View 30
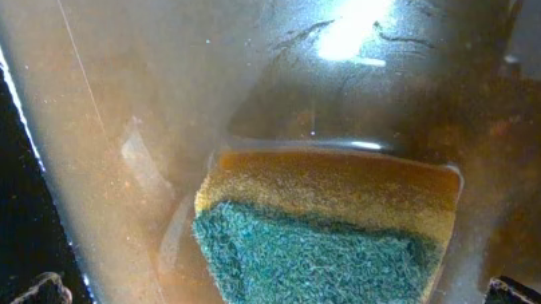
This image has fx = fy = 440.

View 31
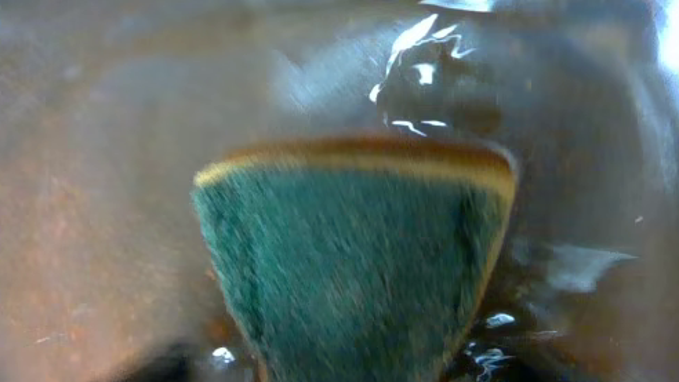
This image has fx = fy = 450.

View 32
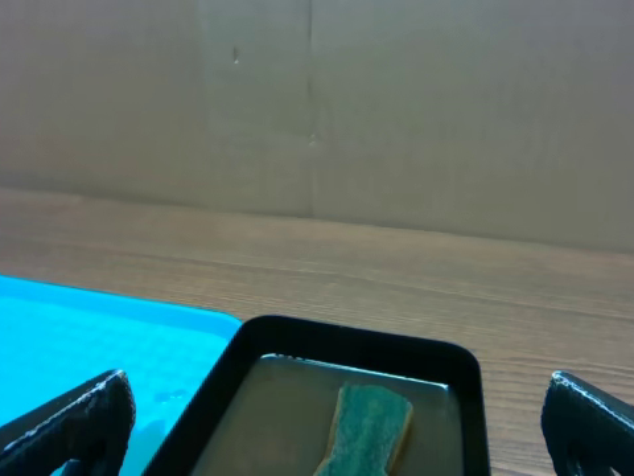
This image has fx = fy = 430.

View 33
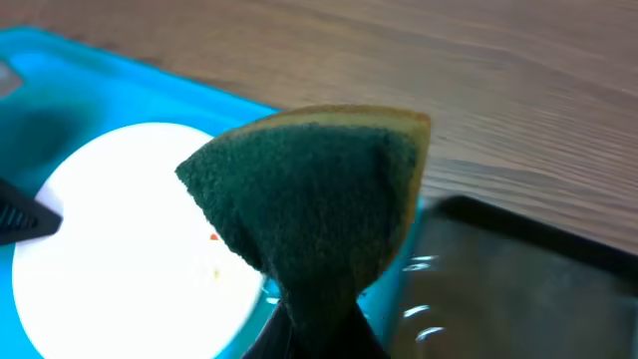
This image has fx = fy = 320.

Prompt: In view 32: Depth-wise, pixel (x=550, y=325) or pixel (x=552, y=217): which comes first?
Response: Depth-wise, of pixel (x=550, y=325) and pixel (x=552, y=217), the nearer is pixel (x=550, y=325).

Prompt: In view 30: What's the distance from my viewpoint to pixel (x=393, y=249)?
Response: Relative to the camera, pixel (x=393, y=249) sits at a depth of 0.08 meters.

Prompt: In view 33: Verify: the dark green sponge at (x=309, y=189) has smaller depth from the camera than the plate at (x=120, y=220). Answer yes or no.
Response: Yes

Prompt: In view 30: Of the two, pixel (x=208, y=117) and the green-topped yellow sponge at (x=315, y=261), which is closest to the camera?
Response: Of pixel (x=208, y=117) and the green-topped yellow sponge at (x=315, y=261), the shallower in depth is the green-topped yellow sponge at (x=315, y=261).

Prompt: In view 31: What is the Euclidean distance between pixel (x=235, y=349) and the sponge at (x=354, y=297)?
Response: A straight line from pixel (x=235, y=349) to the sponge at (x=354, y=297) would be 0.03 meters long.

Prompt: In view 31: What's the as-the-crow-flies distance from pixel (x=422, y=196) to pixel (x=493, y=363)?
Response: The real-world distance between pixel (x=422, y=196) and pixel (x=493, y=363) is approximately 0.04 meters.

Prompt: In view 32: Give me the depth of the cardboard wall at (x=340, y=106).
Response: The z-distance from the camera to the cardboard wall at (x=340, y=106) is 0.58 meters.

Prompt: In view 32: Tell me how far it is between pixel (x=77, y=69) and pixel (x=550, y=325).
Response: Measured in 3D, the distance from pixel (x=77, y=69) to pixel (x=550, y=325) is 0.72 meters.

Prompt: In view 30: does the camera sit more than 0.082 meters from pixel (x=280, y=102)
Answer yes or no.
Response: Yes

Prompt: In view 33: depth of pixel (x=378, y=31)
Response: Pixel (x=378, y=31) has a depth from the camera of 0.29 meters.

